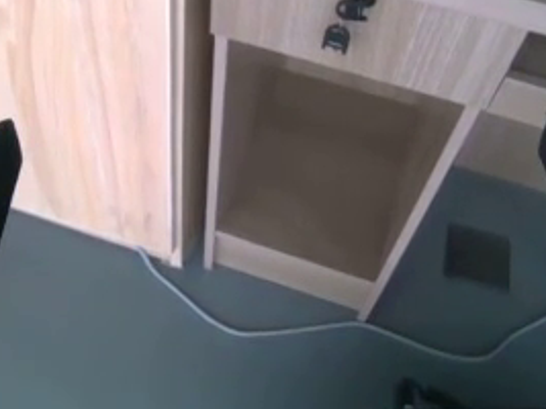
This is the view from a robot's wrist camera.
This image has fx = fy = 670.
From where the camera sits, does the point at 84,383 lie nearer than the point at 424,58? No
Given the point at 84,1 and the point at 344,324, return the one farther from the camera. The point at 344,324
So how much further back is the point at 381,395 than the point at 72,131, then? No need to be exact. 21 centimetres
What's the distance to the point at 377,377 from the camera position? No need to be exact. 107 centimetres
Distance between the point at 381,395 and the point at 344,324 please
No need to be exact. 12 centimetres
